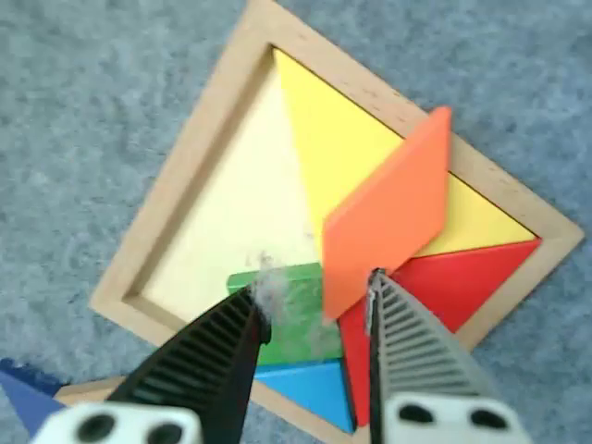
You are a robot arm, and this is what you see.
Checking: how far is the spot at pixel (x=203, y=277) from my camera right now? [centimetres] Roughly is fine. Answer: 15 cm.
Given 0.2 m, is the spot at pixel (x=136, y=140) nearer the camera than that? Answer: yes
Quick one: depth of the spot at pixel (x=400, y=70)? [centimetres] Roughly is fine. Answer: It's 12 cm away.
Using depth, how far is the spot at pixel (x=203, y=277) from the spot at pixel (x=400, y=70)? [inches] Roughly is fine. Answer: Roughly 4 in in a straight line.
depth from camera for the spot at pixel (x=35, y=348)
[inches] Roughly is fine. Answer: About 7 in from the camera.
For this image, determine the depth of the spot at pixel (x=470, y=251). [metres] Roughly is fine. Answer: Roughly 0.13 m from the viewpoint.
